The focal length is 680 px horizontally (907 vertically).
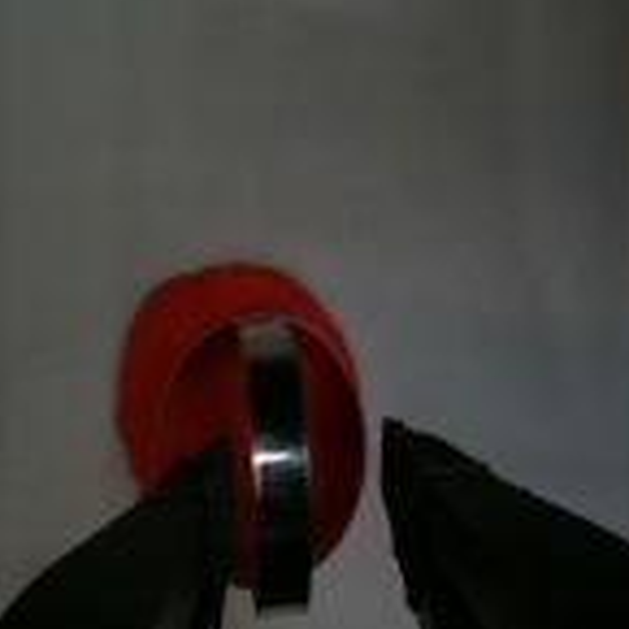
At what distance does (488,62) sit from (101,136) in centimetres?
14.2

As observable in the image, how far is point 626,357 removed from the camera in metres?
0.275

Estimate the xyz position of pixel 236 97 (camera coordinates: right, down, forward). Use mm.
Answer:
(-27, -56, 240)

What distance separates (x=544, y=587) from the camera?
82mm

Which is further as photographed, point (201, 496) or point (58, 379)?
point (58, 379)

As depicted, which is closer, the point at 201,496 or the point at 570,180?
the point at 201,496

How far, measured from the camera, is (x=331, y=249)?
0.248 metres

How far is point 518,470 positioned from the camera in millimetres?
265

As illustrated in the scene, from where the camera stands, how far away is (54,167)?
0.226 m

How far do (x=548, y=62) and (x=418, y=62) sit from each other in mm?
52

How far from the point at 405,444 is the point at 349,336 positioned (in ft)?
0.400

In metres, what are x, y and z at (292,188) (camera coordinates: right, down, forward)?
(-0.008, -0.033, 0.245)

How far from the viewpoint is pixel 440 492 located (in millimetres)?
109

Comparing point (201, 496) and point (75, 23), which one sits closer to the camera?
point (201, 496)

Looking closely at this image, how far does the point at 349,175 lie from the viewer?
250 millimetres

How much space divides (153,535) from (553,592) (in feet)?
0.178

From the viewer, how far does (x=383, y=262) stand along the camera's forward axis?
0.829 ft

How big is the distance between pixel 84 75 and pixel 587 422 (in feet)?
0.693

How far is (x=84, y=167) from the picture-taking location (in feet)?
0.750

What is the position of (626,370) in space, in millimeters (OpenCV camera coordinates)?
(124, 17, 275)

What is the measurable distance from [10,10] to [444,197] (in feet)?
0.519
